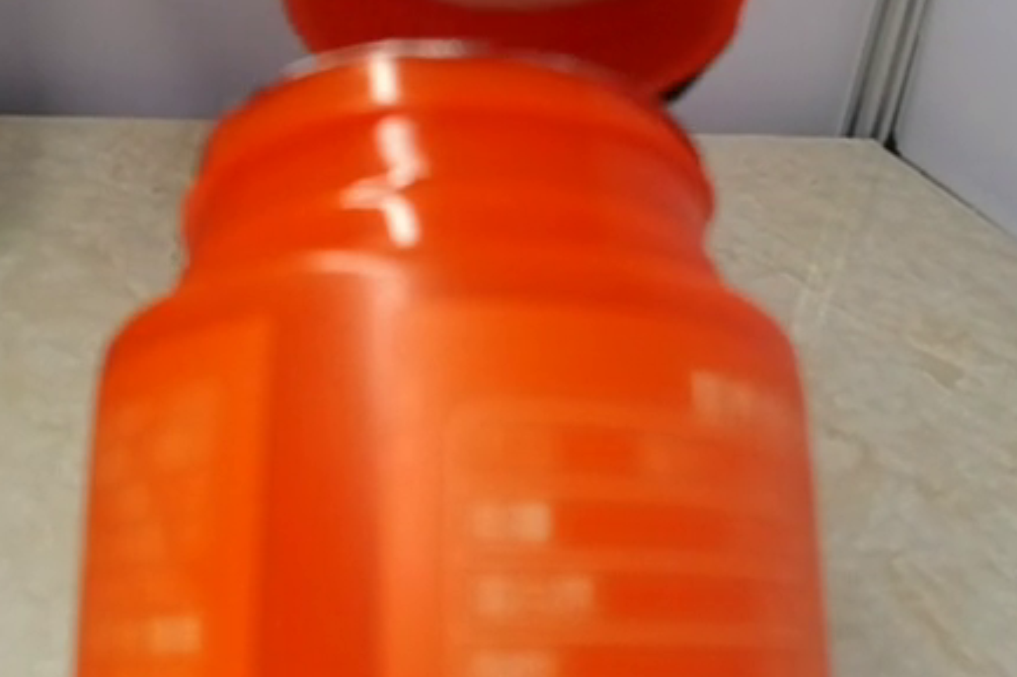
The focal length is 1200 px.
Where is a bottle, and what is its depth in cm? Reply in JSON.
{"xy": [451, 441], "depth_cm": 5.9}
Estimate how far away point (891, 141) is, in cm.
101.0
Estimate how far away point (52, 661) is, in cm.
35.7
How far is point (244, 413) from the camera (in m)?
0.063
